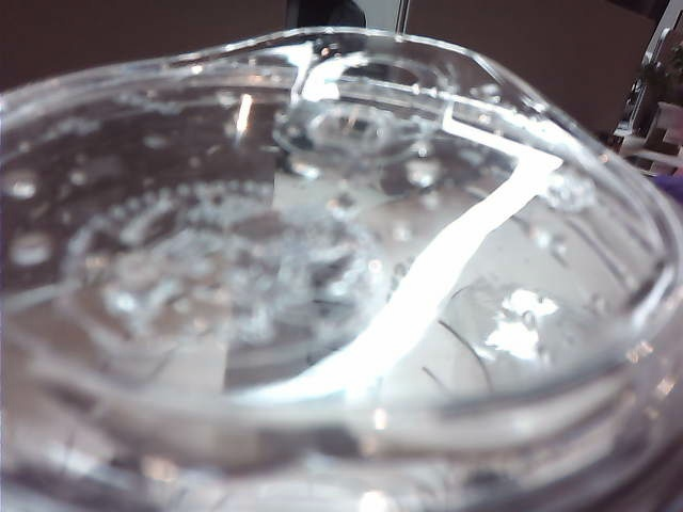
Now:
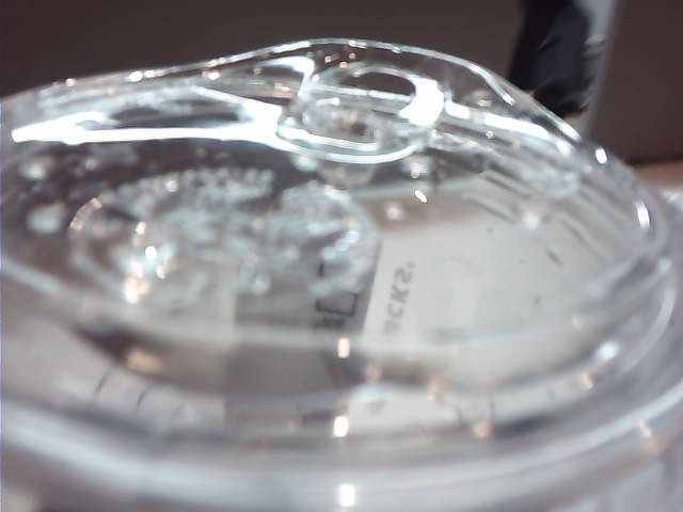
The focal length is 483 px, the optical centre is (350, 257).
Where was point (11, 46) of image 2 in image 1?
out of view
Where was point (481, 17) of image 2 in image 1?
out of view
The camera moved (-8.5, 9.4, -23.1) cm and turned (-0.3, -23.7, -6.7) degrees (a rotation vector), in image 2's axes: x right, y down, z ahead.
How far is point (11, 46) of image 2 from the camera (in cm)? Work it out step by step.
Same point in image 1: out of view, so can't triangulate
Depth: about 45.0 cm
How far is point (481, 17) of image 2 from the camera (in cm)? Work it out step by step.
Same point in image 1: out of view, so can't triangulate
Depth: about 61.7 cm
